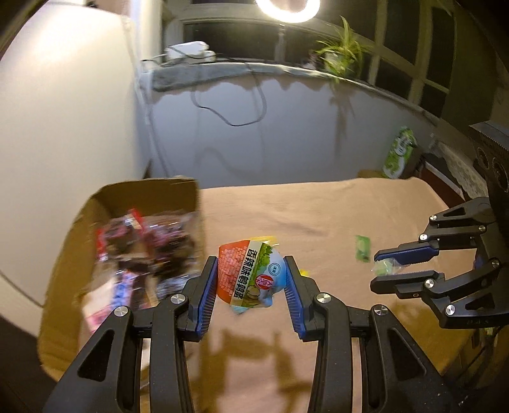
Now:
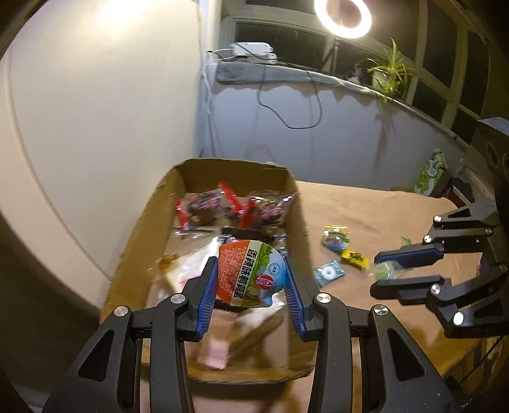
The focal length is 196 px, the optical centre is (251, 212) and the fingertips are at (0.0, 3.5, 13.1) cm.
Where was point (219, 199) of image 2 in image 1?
[129, 226]
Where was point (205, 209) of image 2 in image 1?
[115, 238]
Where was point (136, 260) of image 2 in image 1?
[61, 293]
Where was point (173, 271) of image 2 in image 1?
[88, 305]
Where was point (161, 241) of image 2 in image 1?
[85, 273]
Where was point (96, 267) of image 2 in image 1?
[30, 300]
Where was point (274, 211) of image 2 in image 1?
[172, 235]
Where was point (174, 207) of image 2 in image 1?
[96, 237]
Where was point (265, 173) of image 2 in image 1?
[173, 189]
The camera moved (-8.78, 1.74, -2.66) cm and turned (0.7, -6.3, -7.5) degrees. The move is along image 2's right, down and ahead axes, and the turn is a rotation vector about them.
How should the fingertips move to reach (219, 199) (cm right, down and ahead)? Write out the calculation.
Match in image 1: (129, 226)
Lens distortion: too large to triangulate
Depth by eye ≈ 24.3 cm
Right of the camera = (x - centre x) × depth / focal length = (219 - 251) × 24.3 / 196 = -4.0 cm
Down from the camera = (y - centre y) × depth / focal length = (199 - 212) × 24.3 / 196 = -1.6 cm
From the fingertips = (right, down, depth) - fingertips = (-4.0, -1.6, 24.3) - (0.0, 3.5, 13.1) = (-4.0, -5.1, 11.2) cm
Between the fingers? no
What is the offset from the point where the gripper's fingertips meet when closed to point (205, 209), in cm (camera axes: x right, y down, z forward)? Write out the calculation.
Match in image 1: (115, 238)
Lens distortion: too large to triangulate
Depth by eye ≈ 24.0 cm
Right of the camera ≈ -5.8 cm
Down from the camera ≈ -0.3 cm
From the fingertips = (right, down, depth) - fingertips = (-5.8, -0.3, 24.0) - (0.0, 3.5, 13.1) = (-5.8, -3.8, 10.9) cm
Between the fingers? no
